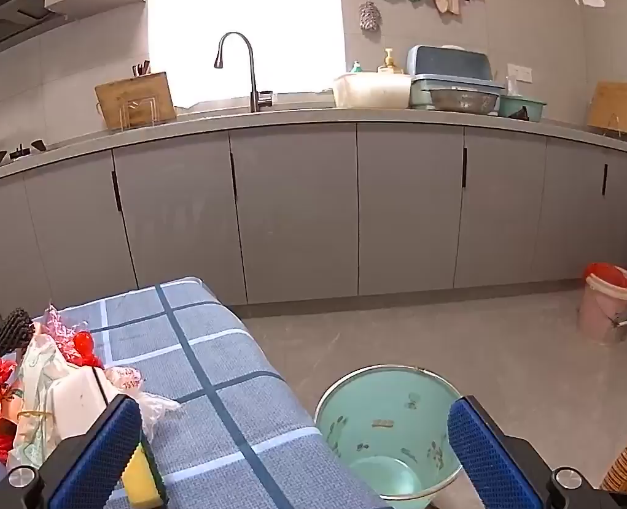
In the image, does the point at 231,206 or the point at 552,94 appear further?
the point at 552,94

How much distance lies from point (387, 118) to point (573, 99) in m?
1.516

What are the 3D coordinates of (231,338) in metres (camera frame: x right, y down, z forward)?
(-0.107, 0.108, 0.478)

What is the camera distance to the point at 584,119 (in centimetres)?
180.1

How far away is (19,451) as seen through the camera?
204 mm

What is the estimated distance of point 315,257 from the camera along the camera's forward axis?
137.8 centimetres

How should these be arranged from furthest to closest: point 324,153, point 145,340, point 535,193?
point 535,193 → point 324,153 → point 145,340

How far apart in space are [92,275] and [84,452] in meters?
1.483

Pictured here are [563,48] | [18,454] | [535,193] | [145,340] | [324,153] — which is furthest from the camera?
[563,48]

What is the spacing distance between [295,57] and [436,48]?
25.59 inches

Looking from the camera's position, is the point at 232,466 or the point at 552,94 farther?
the point at 552,94

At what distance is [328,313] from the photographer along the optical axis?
148.1cm

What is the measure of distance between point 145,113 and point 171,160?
51.1 centimetres

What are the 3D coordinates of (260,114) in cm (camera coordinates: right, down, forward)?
(-16.8, -45.8, 117.3)

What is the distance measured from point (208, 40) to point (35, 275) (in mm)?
1318

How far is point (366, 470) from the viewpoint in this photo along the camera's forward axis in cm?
58.8

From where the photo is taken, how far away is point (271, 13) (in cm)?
153.6

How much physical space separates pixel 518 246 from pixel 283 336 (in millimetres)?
1037

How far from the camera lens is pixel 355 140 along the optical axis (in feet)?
4.067

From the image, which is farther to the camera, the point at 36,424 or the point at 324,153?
the point at 324,153

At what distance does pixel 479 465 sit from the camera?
0.275 feet

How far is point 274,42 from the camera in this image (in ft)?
5.211

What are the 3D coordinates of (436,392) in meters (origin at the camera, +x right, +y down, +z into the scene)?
(0.184, 0.199, 0.513)
